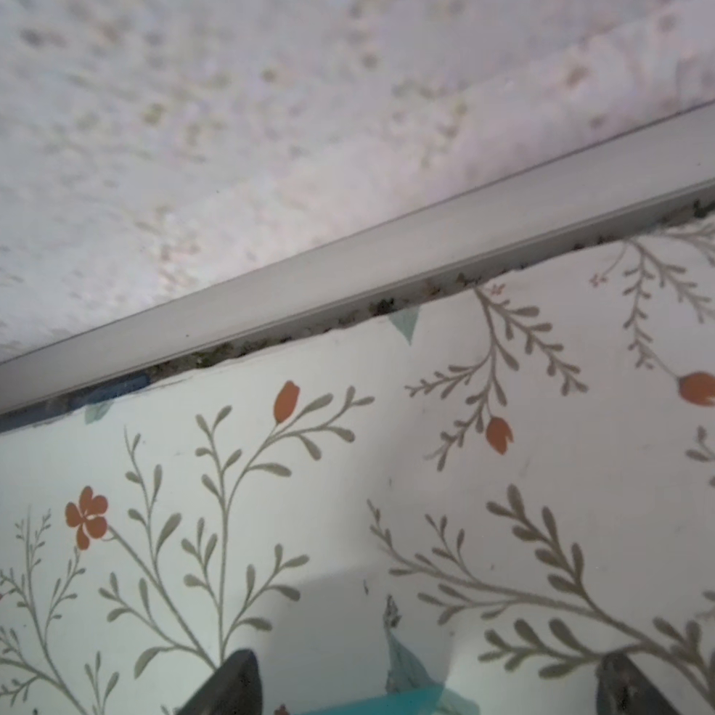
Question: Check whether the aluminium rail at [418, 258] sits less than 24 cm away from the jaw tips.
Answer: yes

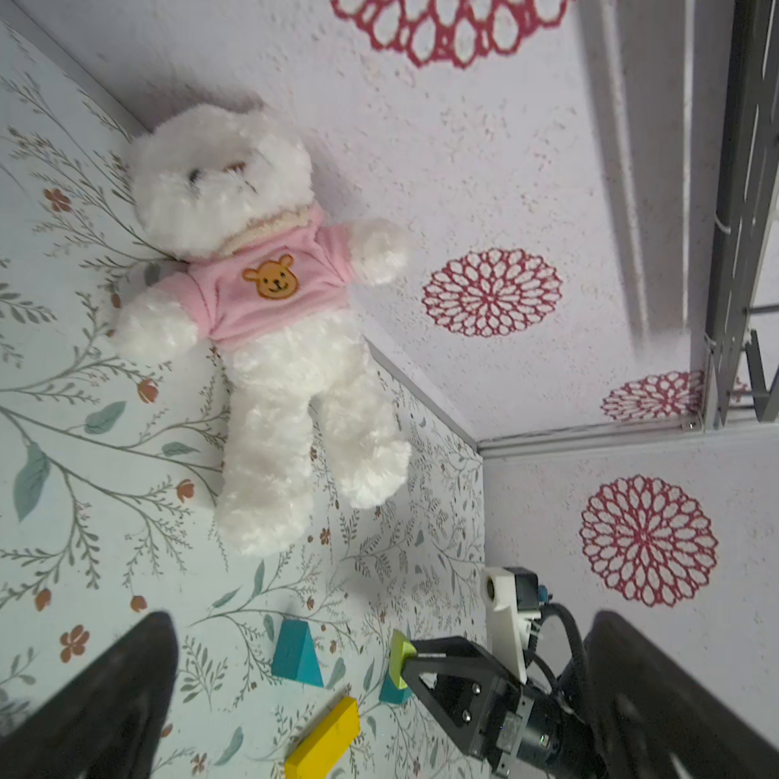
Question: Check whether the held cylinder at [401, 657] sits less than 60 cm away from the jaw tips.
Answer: yes

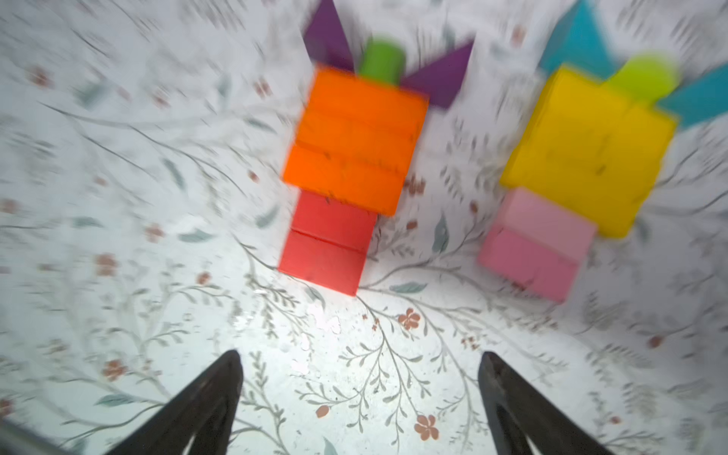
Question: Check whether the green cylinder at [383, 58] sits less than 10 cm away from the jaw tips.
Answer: no

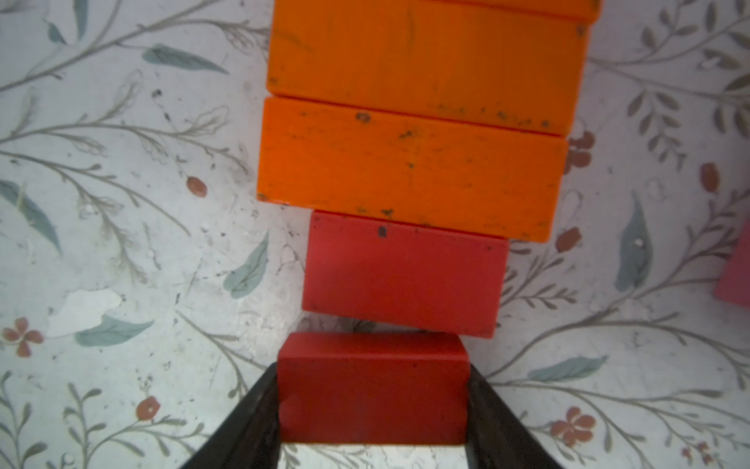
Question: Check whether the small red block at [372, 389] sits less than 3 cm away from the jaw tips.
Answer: yes

